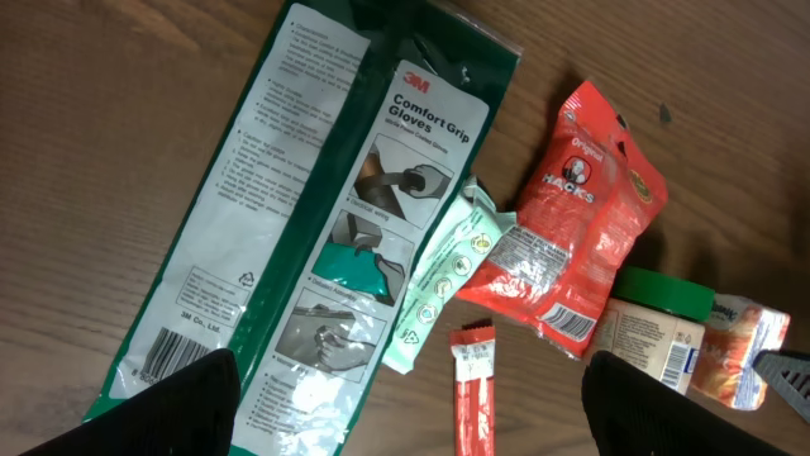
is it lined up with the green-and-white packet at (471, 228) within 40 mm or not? no
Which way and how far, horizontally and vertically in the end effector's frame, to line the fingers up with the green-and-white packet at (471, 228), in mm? 40 right; 40 down
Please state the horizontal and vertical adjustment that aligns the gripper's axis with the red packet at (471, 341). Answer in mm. 44 right; 123 down
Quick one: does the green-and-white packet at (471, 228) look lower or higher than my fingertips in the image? higher
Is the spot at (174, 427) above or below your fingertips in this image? below
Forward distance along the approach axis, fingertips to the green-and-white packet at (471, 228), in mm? 158
